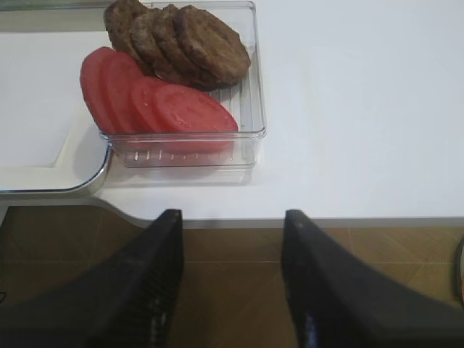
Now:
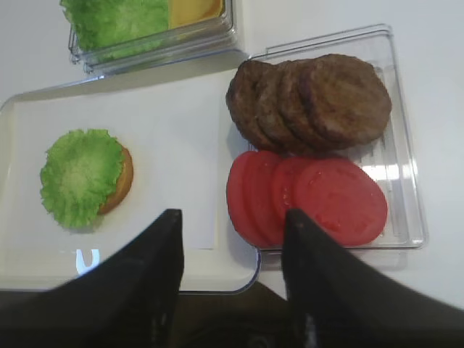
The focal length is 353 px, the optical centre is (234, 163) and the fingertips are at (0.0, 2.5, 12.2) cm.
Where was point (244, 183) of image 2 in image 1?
[102, 66]
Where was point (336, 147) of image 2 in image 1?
[200, 77]
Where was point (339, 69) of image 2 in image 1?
[211, 22]
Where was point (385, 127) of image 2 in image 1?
[243, 77]
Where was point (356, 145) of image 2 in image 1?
[217, 85]
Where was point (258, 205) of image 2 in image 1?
[114, 90]
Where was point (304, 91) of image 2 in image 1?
[178, 19]
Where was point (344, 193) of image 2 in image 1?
[202, 112]
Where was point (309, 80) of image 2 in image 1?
[184, 12]
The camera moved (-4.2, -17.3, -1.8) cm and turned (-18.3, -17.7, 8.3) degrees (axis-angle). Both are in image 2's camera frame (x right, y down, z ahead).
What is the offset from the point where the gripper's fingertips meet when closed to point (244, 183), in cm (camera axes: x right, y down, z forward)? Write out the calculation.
In image 1: (102, 66)
Lens distortion: small
With the camera's turn undone = (102, 66) rotated by (18.3, 17.7, -8.3) degrees = (186, -44)
Parallax in y = -44 - 183 = -227 px
Pixels from centre = -44 - 163 = -207 px
Depth = (focal length · move down - pixels from centre · move ahead) / parallax = (353 · (-17.3) - (-207) · (-1.8)) / (-227) = (-6106.9 - 372.6) / (-227) = -6479.5 / (-227) = 28.5 cm
Right of the camera = (x - centre x) · depth / focal length = (244 - 234) · 28.5 / 353 = 0.8 cm
Down from the camera = (y - centre y) · depth / focal length = (183 - 163) · 28.5 / 353 = 1.6 cm
From the fingertips = (right, down, depth) - fingertips = (0.8, 1.6, 28.5) - (0.0, 2.5, 12.2) = (0.8, -0.9, 16.3) cm
Would closing now pinch that exact spot? no
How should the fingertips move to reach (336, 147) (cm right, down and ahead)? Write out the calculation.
In image 1: (200, 77)
Lens distortion: small
With the camera's turn undone = (200, 77) rotated by (18.3, 17.7, -8.3) degrees = (291, -62)
Parallax in y = -62 - 147 = -209 px
Pixels from centre = -62 - 163 = -225 px
Depth = (focal length · move down - pixels from centre · move ahead) / parallax = (353 · (-17.3) - (-225) · (-1.8)) / (-209) = (-6106.9 - 405) / (-209) = -6511.9 / (-209) = 31.2 cm
Right of the camera = (x - centre x) · depth / focal length = (336 - 234) · 31.2 / 353 = 9.0 cm
Down from the camera = (y - centre y) · depth / focal length = (147 - 163) · 31.2 / 353 = -1.4 cm
From the fingertips = (right, down, depth) - fingertips = (9.0, -1.4, 31.2) - (0.0, 2.5, 12.2) = (9.0, -3.9, 19.0) cm
Would closing now pinch that exact spot? no
